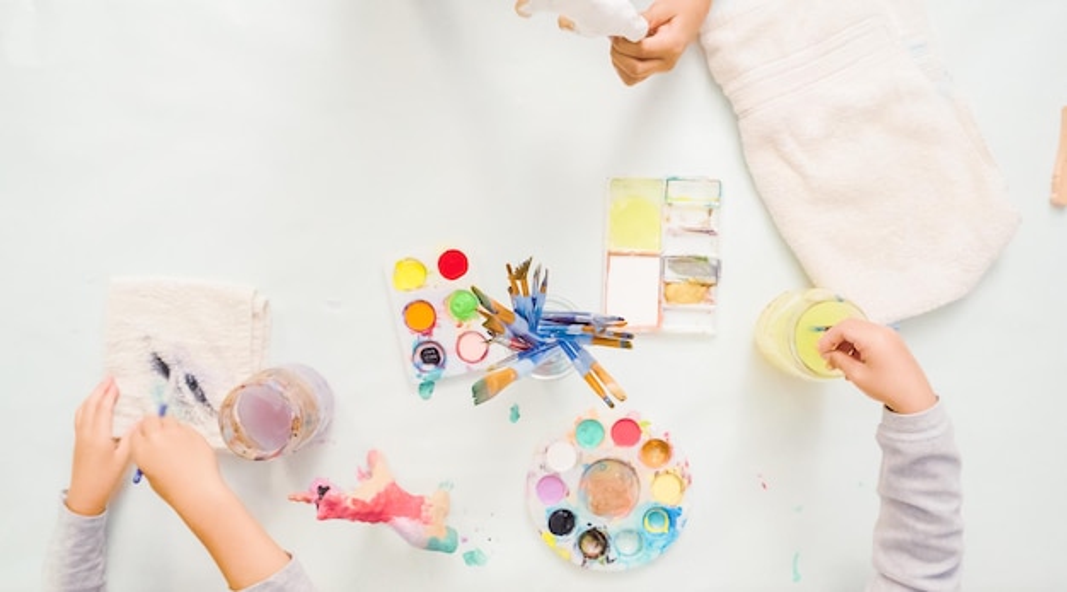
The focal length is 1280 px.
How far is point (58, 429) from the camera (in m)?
1.368
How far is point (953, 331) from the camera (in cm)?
135.0
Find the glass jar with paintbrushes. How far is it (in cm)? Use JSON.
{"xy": [544, 336], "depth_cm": 122.2}
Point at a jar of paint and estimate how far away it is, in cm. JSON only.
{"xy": [801, 330], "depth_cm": 129.5}
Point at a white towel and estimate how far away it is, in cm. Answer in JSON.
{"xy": [181, 347], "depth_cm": 135.3}
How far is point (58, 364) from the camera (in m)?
1.369
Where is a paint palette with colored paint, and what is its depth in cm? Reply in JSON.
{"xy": [609, 493], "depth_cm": 134.2}
